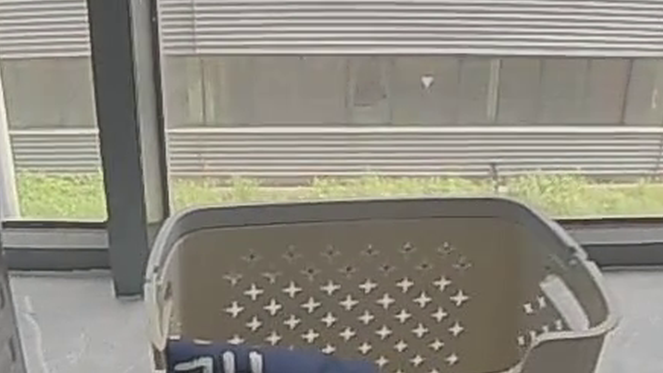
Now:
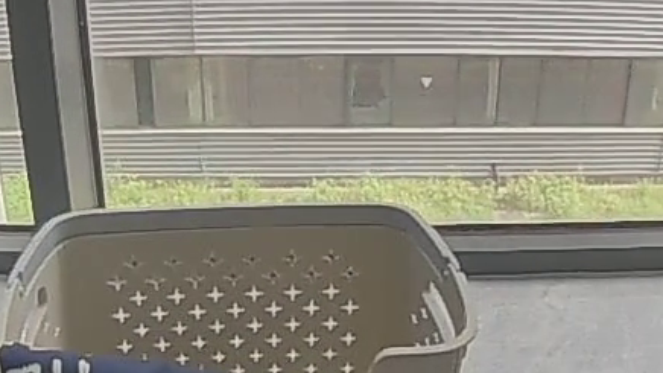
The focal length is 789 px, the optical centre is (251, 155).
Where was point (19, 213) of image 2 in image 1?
[82, 211]
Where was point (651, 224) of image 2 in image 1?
out of view
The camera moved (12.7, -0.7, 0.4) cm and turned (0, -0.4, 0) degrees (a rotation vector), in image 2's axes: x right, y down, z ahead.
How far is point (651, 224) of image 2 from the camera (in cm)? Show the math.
Match in image 1: out of view, so can't triangulate
Depth by eye ≈ 136.8 cm
